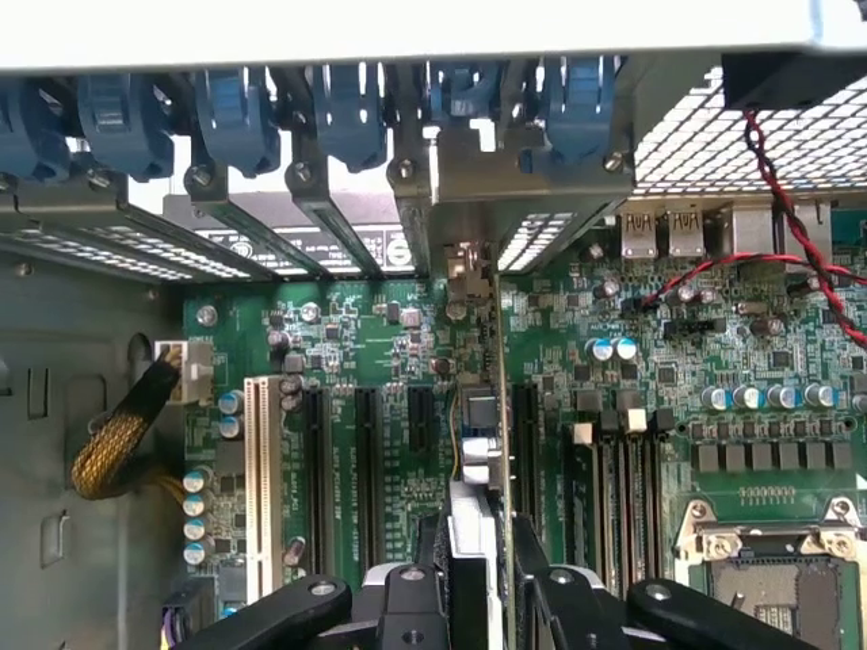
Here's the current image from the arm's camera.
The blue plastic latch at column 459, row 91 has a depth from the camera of 9.5 cm.
